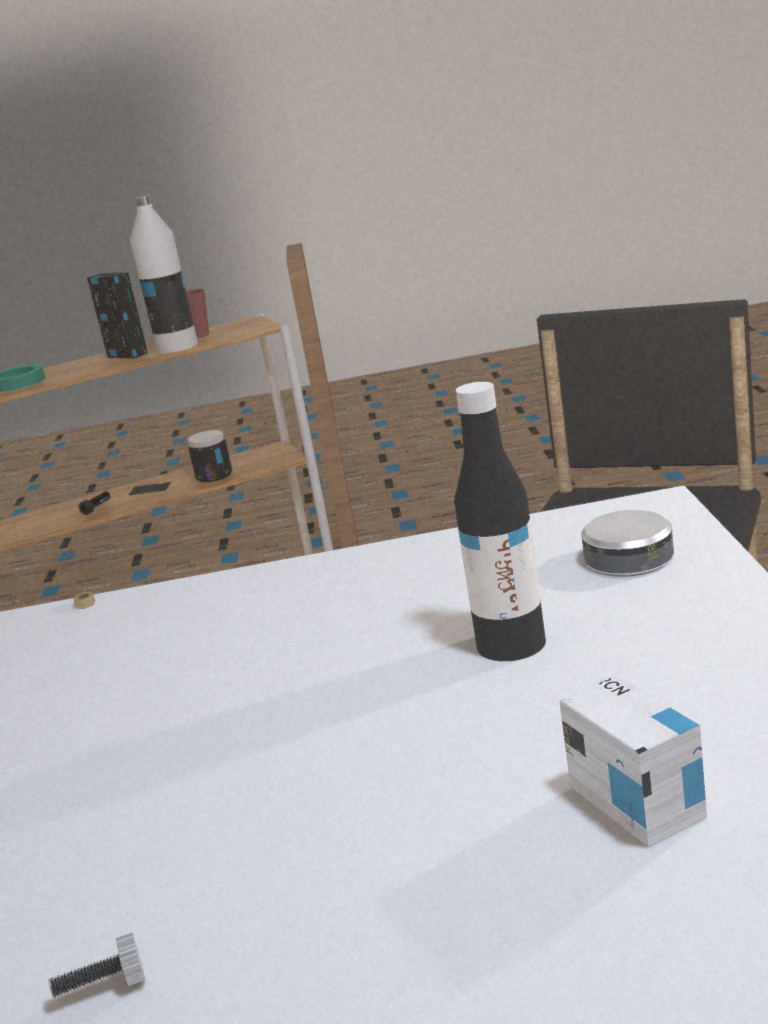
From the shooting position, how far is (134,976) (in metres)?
0.689

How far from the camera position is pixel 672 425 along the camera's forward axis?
242.3cm

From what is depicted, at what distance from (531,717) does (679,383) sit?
1.616m

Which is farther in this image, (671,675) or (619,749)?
(671,675)

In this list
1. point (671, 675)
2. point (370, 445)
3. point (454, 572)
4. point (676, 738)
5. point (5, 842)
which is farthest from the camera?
point (370, 445)

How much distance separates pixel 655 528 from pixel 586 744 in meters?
0.379

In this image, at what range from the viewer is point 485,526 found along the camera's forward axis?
0.941 m

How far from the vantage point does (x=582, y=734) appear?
768 millimetres

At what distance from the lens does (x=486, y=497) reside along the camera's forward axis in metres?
0.935

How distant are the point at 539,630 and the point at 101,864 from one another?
1.303 feet

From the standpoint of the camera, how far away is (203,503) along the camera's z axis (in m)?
4.295

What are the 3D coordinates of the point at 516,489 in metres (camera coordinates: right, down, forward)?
(0.106, -0.018, 0.943)

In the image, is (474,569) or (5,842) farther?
(474,569)

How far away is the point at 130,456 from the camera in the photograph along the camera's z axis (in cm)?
501.5

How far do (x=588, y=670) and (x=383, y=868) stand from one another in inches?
10.67

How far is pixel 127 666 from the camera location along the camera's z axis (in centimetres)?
109.4

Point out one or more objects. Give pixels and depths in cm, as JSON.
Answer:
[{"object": "bolt", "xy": [103, 968], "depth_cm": 69.3}, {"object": "box", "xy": [634, 759], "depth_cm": 71.9}]

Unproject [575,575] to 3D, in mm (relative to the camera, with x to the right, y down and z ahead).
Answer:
(182, 60, 1116)
